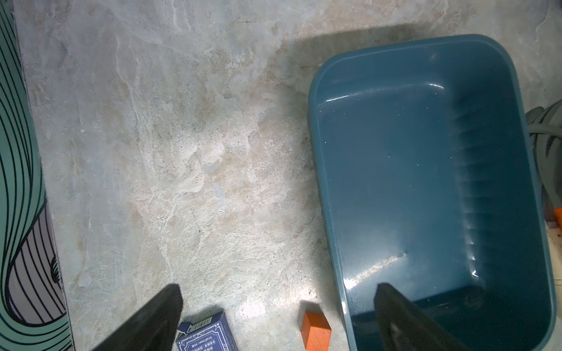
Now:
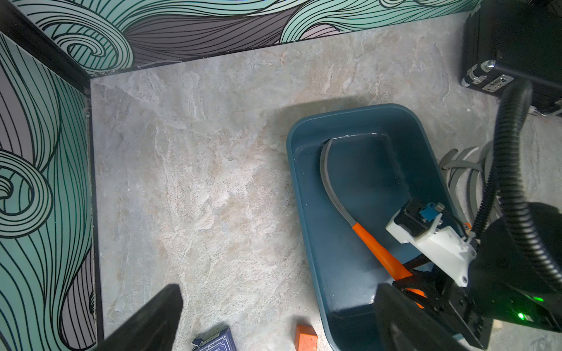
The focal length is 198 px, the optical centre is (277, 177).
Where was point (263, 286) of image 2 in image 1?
[267, 266]
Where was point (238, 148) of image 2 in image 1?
[238, 80]
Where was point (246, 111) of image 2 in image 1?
[251, 23]
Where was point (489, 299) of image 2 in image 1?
moved
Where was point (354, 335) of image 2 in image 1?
[376, 329]
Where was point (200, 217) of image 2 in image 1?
[185, 175]
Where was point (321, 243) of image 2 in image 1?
[344, 219]
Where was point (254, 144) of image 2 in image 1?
[262, 76]
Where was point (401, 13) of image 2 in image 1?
out of view
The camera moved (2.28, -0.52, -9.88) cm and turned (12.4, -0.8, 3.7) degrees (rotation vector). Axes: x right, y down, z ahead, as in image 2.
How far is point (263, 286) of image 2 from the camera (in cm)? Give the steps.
Same point in image 1: (267, 266)
Lens distortion: small, but non-square pixels can throw off triangulation
Estimated depth ≈ 33.6 cm
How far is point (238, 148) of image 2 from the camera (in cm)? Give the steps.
Same point in image 1: (238, 80)
Lens distortion: small, but non-square pixels can throw off triangulation
Estimated depth ≈ 38.6 cm
